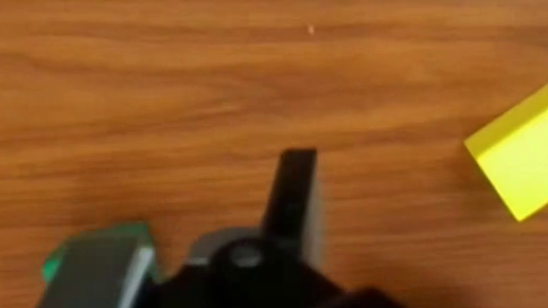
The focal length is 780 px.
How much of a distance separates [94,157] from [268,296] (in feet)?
0.698

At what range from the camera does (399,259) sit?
305 mm

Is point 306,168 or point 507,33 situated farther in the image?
point 507,33

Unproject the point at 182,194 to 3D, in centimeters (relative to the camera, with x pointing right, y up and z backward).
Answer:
(-3.3, -1.5, -30.8)

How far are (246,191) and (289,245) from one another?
0.597ft

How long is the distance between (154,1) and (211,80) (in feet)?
0.116

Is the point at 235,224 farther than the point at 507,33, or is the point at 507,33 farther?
the point at 235,224

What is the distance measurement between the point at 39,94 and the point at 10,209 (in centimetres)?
4.6

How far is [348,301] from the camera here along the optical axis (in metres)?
0.097

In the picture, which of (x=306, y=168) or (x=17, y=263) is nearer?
(x=306, y=168)

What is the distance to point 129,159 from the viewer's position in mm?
307

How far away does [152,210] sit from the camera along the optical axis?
31.1 centimetres

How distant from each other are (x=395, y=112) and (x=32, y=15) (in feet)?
0.452

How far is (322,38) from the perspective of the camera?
289 millimetres

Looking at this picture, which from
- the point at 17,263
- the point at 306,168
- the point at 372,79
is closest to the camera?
the point at 306,168

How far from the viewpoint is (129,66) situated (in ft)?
0.983

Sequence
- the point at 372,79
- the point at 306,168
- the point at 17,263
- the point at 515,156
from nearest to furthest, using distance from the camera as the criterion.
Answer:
the point at 306,168 < the point at 515,156 < the point at 372,79 < the point at 17,263

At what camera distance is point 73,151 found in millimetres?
309

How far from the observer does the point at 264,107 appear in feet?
0.975

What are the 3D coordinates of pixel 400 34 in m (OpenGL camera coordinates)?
(0.047, 0.045, -0.285)

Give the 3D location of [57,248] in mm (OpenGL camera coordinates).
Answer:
(-80, -35, -317)

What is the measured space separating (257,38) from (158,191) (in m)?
0.070

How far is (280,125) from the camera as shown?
29.8 cm
